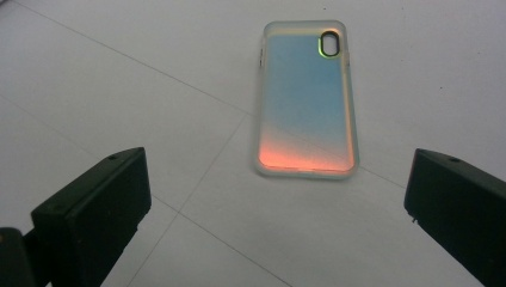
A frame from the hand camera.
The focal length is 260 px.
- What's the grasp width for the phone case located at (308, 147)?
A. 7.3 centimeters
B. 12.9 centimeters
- A.
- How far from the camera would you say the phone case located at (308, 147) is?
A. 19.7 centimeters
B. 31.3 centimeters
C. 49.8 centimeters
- A.
